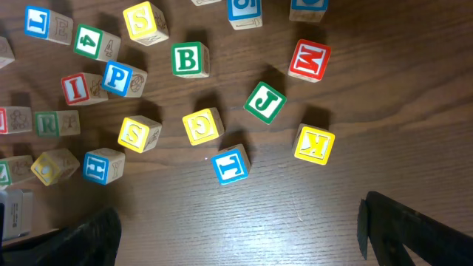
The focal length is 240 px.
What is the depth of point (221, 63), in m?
0.26
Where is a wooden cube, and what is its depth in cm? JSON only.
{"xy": [143, 15], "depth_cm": 23.2}
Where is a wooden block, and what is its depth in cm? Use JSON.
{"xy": [202, 122], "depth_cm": 23.4}
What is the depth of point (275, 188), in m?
0.26
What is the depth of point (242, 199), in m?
0.27
